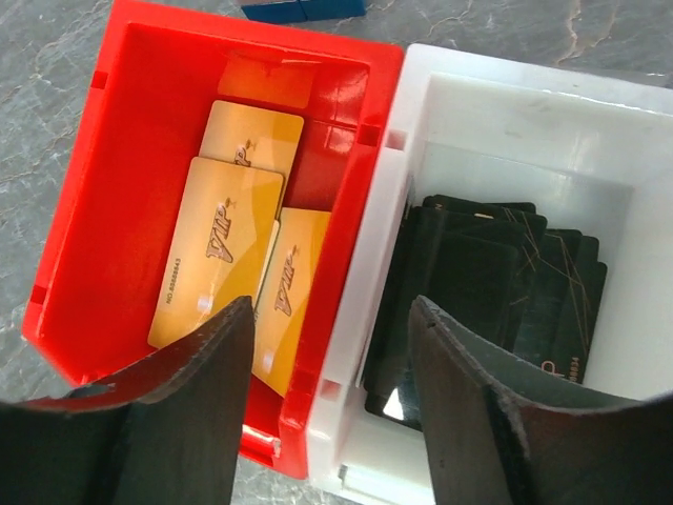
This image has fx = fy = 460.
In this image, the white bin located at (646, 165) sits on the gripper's right.
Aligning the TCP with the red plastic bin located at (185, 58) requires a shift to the left.
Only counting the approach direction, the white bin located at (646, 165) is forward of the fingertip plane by 6.0 cm.
